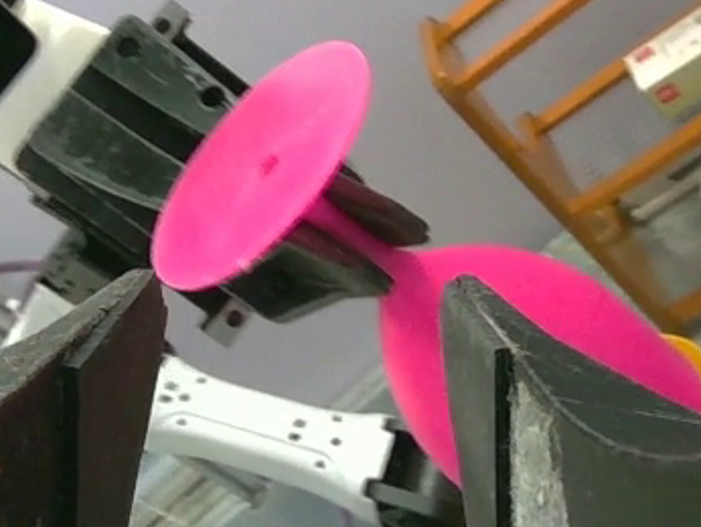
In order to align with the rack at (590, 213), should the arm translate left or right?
Going by the photo, right.
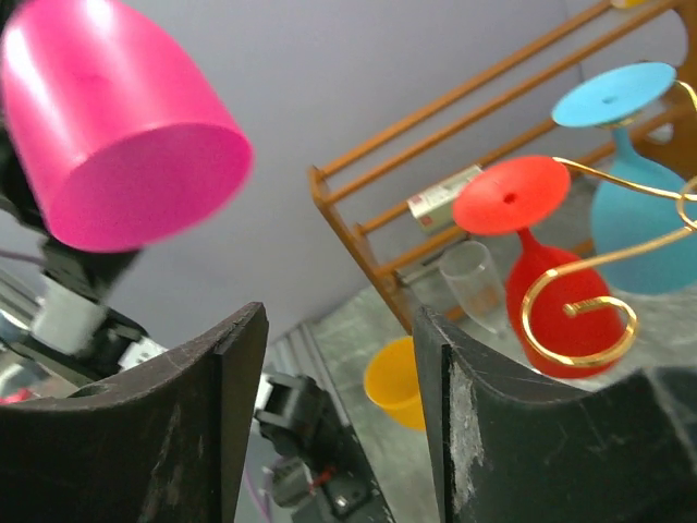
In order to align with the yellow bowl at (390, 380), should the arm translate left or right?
Going by the photo, right.
